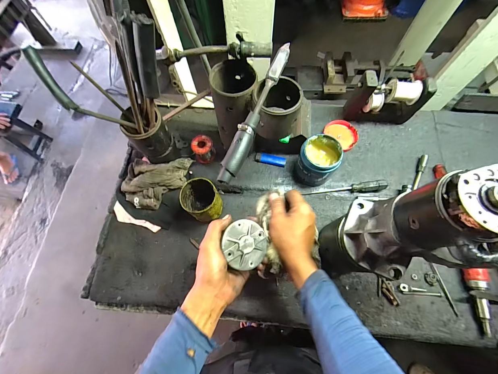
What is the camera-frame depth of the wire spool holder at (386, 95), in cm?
57.9
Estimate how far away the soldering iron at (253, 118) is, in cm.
38.0
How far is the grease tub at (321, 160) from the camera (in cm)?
54.5
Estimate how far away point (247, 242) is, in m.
0.36
